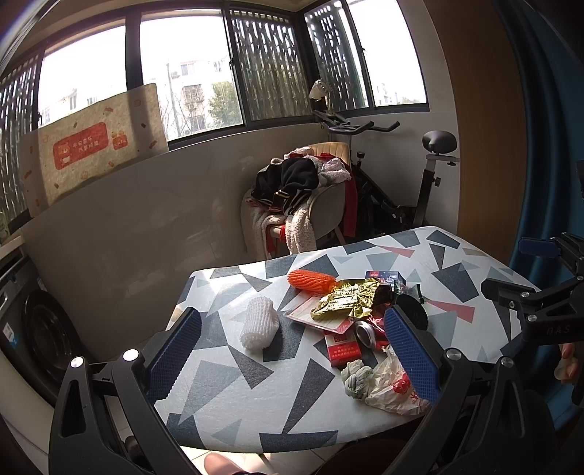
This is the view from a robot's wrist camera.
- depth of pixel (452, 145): 2.8 feet.
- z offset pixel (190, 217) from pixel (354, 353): 2.9 feet.
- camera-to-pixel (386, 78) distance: 4.1 feet.
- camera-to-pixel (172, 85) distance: 3.5 feet.
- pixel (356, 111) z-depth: 5.2 feet.
